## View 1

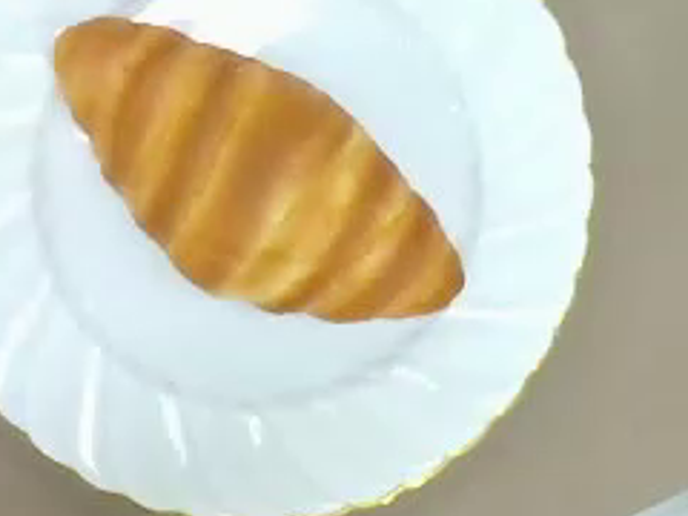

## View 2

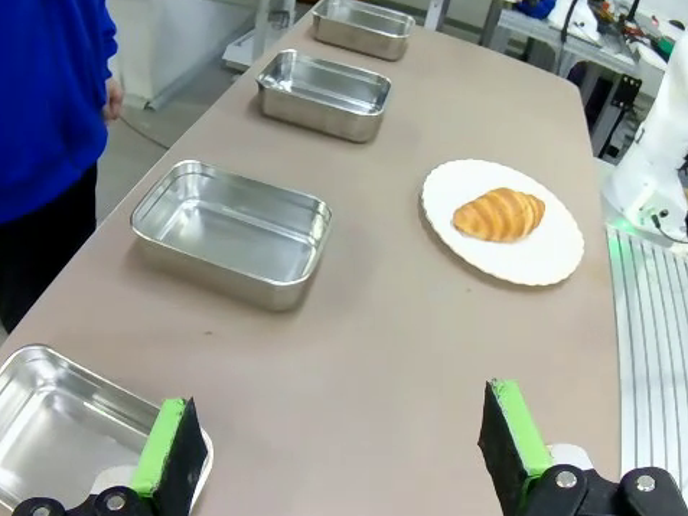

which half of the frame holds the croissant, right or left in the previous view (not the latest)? Left
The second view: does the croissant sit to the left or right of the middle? Right
